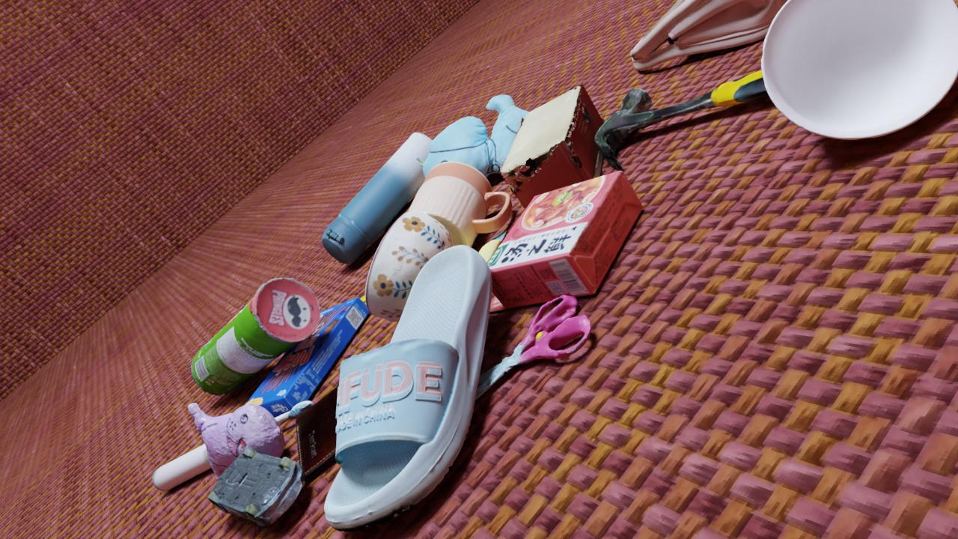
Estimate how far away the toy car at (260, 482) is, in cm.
57.7
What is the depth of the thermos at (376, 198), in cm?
100.1
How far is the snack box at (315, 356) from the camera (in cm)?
76.4
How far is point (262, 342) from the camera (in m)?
0.757
